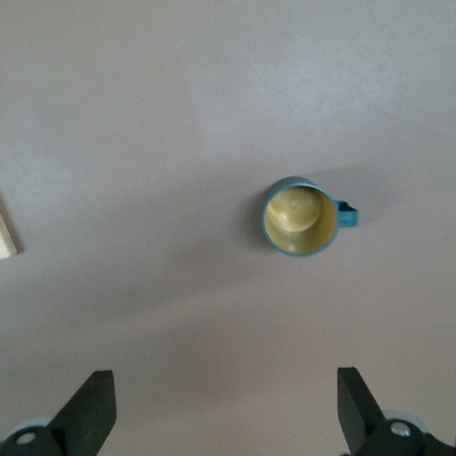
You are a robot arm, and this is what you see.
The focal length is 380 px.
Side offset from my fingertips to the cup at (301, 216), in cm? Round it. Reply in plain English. The left/right displacement of the cup at (301, 216) relative to the tool tip is 8 cm right.
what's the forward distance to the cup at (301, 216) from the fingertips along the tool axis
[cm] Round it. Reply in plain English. Along where the gripper points, the separation between its tips and the cup at (301, 216) is 34 cm.
